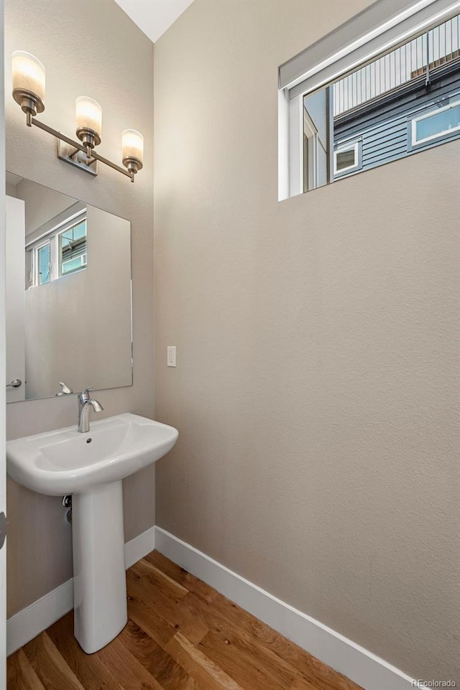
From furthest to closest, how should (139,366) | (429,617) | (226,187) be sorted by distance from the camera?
(139,366), (226,187), (429,617)

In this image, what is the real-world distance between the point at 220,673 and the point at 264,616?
0.28 meters

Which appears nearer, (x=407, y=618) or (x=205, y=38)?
(x=407, y=618)

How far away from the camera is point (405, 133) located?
1.11 metres

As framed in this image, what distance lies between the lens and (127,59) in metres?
1.66

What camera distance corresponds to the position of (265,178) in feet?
4.43

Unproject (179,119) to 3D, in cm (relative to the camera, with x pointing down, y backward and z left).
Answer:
(-122, -169, 27)

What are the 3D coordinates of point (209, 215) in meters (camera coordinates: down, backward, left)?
(-0.64, -1.56, 0.10)

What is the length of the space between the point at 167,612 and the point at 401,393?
142 centimetres

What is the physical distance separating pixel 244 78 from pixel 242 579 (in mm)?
2305

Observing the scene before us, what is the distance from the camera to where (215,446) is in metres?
1.56

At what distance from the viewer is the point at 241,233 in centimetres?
144

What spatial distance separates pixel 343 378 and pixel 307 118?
113 cm

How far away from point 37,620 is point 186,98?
101 inches

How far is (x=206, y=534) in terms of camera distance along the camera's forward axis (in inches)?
63.4

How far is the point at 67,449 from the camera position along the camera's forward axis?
1.32 metres

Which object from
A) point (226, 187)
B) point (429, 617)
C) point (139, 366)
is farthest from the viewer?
point (139, 366)

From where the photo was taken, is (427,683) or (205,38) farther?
(205,38)

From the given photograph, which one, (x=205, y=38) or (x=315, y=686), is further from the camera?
(x=205, y=38)

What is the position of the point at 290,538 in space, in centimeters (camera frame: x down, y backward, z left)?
(82, -131, -26)

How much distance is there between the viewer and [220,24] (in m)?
1.49

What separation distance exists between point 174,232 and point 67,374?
92 cm

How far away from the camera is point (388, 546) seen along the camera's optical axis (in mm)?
1078
